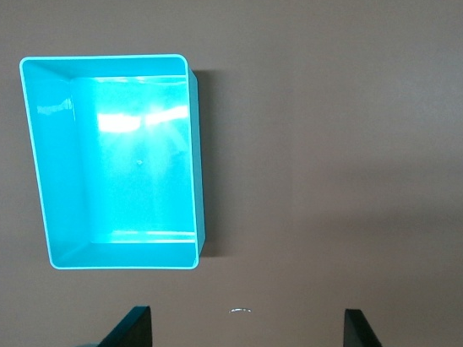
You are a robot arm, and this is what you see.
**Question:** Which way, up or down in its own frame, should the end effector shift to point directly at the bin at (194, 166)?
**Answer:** Up

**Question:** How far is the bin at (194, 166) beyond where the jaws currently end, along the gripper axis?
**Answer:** 14.3 inches

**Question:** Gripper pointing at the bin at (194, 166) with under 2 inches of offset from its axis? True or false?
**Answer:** False

